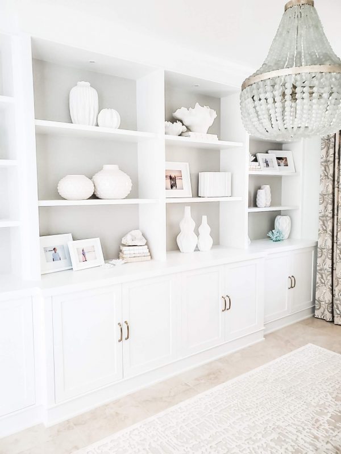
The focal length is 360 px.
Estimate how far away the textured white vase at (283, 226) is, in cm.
402.3
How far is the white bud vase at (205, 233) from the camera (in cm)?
327.5
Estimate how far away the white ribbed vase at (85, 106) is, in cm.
250.8
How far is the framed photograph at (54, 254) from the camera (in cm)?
254.3
